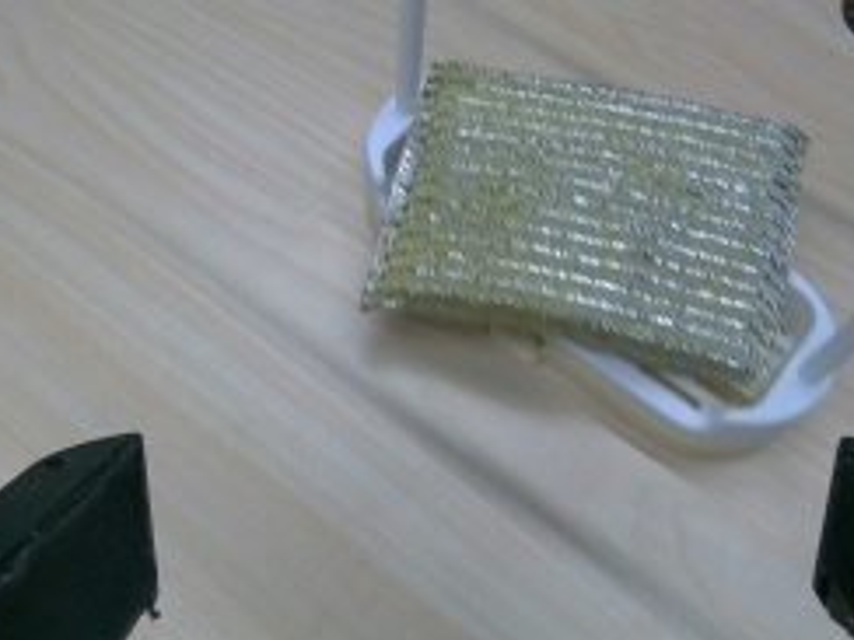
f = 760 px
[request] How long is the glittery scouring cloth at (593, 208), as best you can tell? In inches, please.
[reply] 4.9
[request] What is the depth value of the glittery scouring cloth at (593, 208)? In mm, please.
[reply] 232
